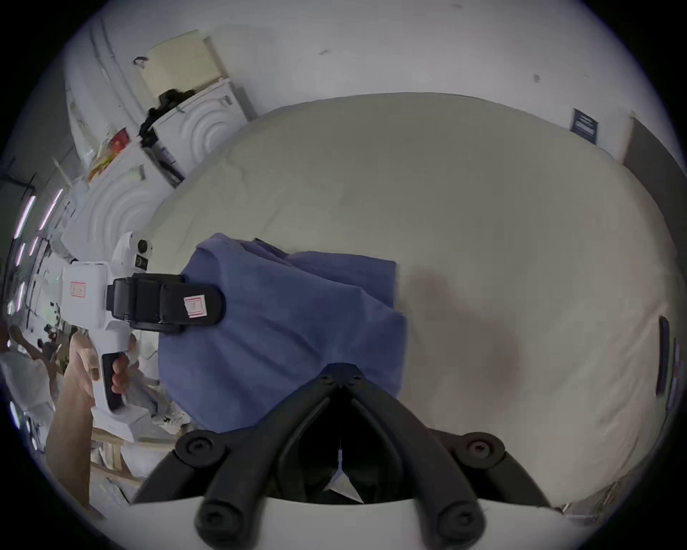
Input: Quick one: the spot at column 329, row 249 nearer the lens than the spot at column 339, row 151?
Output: yes
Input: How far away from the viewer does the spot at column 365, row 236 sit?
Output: Close to 230 mm.
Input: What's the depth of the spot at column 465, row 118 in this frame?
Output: 363 mm, roughly.
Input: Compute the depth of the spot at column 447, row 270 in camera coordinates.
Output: Somewhere near 187 mm.
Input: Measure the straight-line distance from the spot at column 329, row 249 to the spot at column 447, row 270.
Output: Best guess: 132 mm.
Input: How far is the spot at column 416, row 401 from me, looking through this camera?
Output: 139 mm from the camera.
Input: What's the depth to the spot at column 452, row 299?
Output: 172 mm from the camera.
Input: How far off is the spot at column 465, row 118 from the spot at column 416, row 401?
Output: About 619 mm, straight-line.
